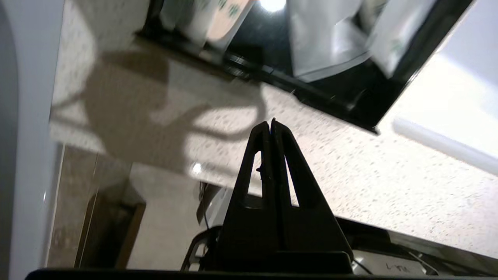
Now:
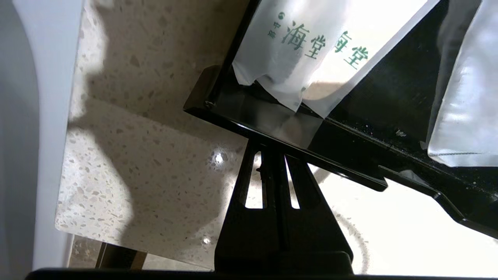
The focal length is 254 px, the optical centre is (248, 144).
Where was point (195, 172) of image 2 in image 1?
[157, 74]
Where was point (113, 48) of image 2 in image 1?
out of view
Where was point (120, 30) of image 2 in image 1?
out of view
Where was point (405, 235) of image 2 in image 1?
[327, 130]
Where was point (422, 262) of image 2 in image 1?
[347, 158]
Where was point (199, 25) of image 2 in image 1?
out of view
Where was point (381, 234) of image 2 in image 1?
[308, 130]
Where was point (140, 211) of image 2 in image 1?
[116, 114]
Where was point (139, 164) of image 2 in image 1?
[113, 68]
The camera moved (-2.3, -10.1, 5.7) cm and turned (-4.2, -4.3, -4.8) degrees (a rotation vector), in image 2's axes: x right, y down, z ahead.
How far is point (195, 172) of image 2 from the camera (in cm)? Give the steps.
In image 1: (157, 74)
Lens distortion: small
Without the rotation = (157, 74) rotated by (4.2, 4.3, 4.8) degrees = (183, 49)
Shift in y = 49 - 172 = -123 px
Pixels from centre = 49 - 144 = -95 px
Depth = (focal length * move down - pixels from centre * move ahead) / shift = (254 * (-10.1) - (-95) * 5.7) / (-123) = (-2565.4 - (-541.5)) / (-123) = -2023.9 / (-123) = 16.5 cm
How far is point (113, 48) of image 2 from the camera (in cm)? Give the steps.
In image 1: out of view, so can't triangulate
Depth ≈ 12.1 cm
